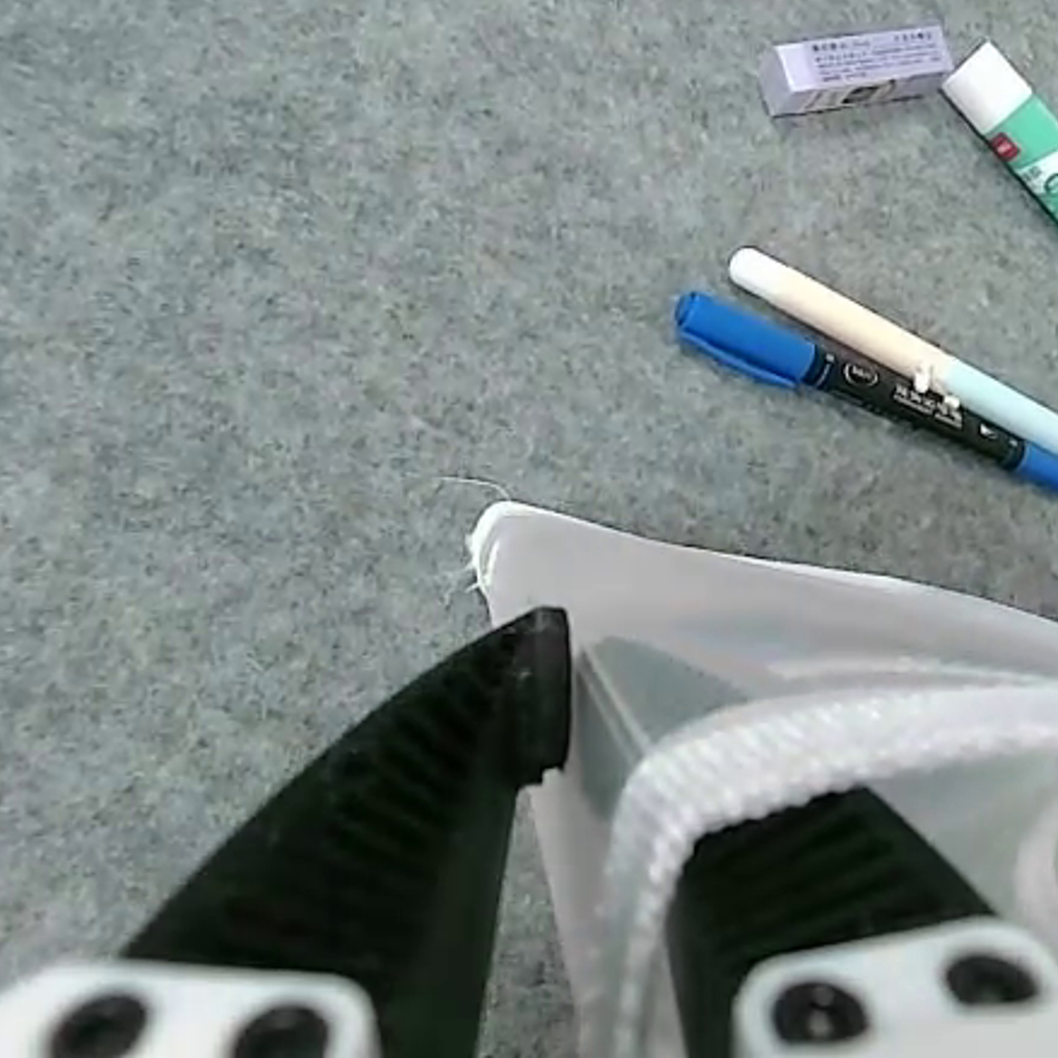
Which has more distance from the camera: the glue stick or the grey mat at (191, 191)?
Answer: the glue stick
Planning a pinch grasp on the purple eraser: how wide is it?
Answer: approx. 0.019 metres
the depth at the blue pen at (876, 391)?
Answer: approx. 0.297 metres
